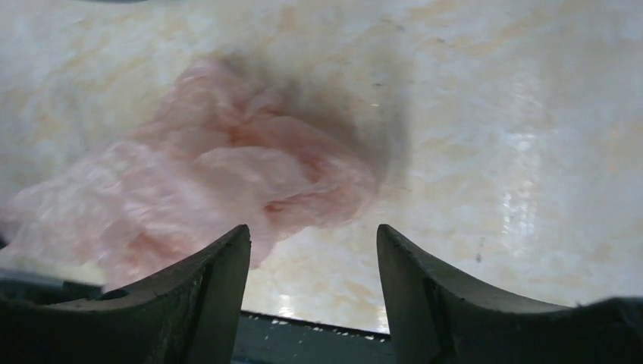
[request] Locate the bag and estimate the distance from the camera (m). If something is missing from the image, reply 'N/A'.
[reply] <205, 189>, 0.20 m
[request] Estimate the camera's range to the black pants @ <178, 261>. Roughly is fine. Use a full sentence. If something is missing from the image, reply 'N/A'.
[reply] N/A
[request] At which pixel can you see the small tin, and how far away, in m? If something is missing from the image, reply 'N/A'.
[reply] N/A
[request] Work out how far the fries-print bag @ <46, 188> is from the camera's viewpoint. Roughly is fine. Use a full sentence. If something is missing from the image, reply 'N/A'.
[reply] N/A
